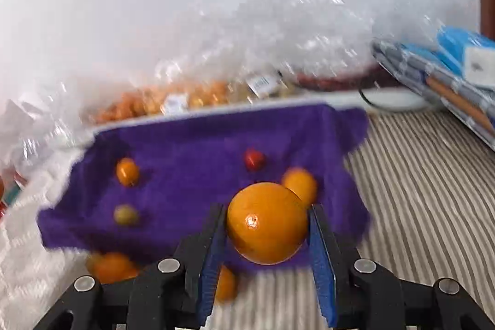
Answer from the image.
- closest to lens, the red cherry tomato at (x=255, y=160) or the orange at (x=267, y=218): orange
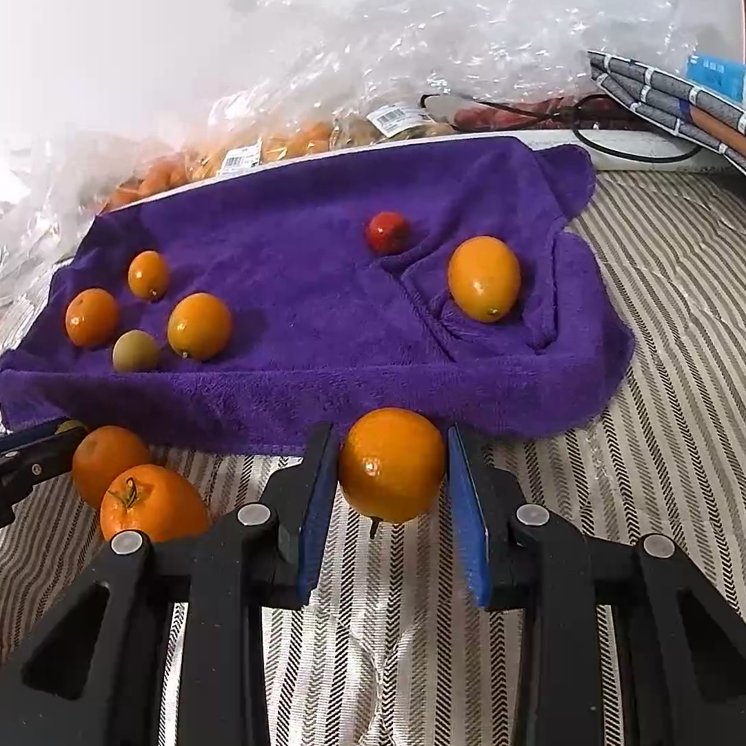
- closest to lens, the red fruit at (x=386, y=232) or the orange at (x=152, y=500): orange
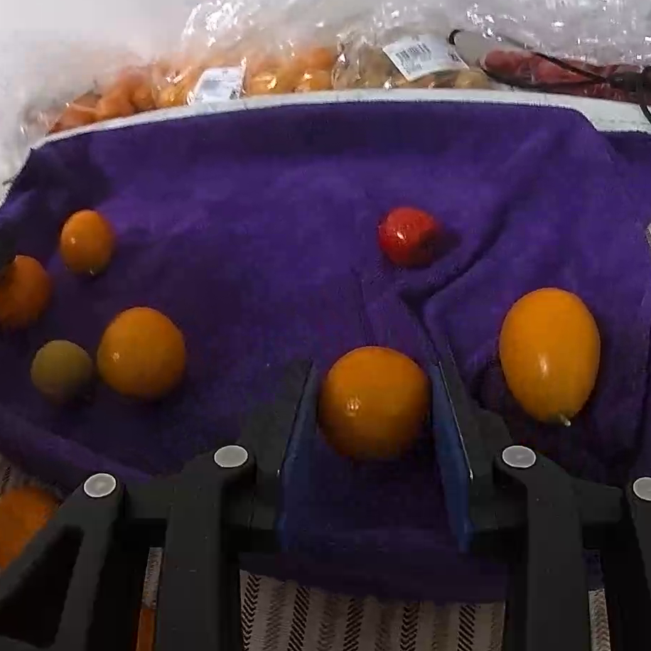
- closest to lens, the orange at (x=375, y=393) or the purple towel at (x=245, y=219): orange
